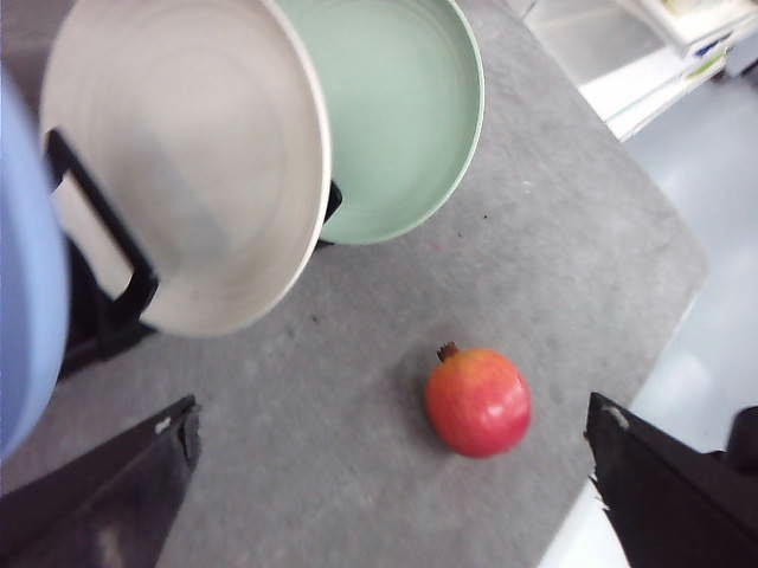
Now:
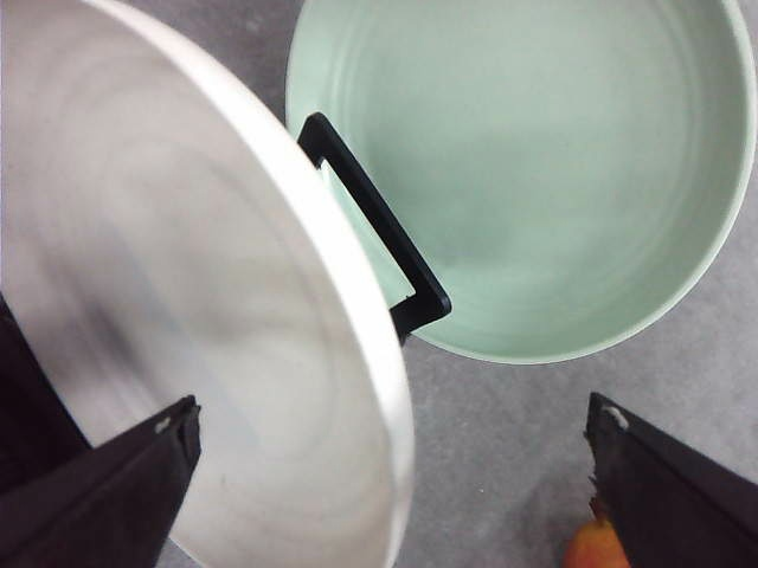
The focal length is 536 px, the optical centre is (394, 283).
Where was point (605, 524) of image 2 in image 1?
[447, 358]
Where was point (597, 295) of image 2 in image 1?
[425, 189]
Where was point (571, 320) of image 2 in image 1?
[412, 207]
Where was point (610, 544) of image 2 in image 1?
[450, 362]
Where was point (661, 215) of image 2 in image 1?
[451, 135]
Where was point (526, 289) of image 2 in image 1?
[386, 196]
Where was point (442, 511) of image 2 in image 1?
[339, 363]
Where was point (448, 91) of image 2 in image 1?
[334, 82]
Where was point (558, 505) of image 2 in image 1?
[419, 369]
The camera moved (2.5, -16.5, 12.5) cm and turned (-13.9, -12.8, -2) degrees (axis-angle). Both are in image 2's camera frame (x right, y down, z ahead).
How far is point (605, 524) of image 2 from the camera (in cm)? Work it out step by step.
In image 1: (447, 358)
Lens distortion: small
Corrected for the turn = (447, 358) rotated by (13.9, 12.8, 2) degrees = (572, 231)
Disparity in y = 231 - 524 = -293 px
Pixels from centre = 231 - 283 = -52 px
Depth = (focal length × move down - pixels from centre × move ahead) / disparity = (536 × (-16.5) - (-52) × 12.5) / (-293) = (-8844 - (-650)) / (-293) = -8194 / (-293) = 28.0 cm
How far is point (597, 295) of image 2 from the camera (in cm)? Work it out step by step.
In image 1: (425, 189)
Lens distortion: small
Corrected for the turn = (425, 189) rotated by (13.9, 12.8, 2) degrees = (563, 42)
Disparity in y = 42 - 295 = -253 px
Pixels from centre = 42 - 283 = -241 px
Depth = (focal length × move down - pixels from centre × move ahead) / disparity = (536 × (-16.5) - (-241) × 12.5) / (-253) = (-8844 - (-3012.5)) / (-253) = -5831.5 / (-253) = 23.0 cm
